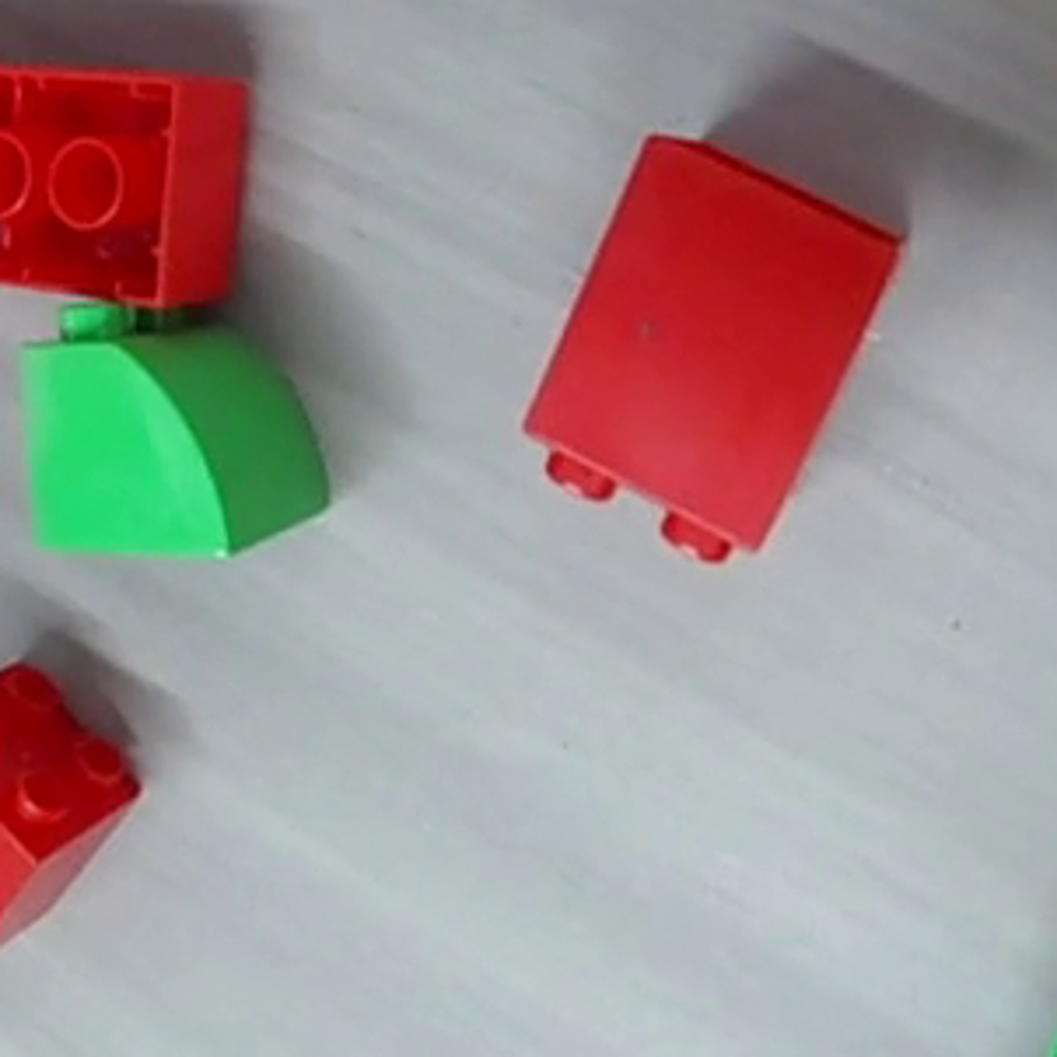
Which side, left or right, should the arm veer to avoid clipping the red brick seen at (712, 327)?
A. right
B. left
B
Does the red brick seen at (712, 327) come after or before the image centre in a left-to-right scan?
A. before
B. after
B
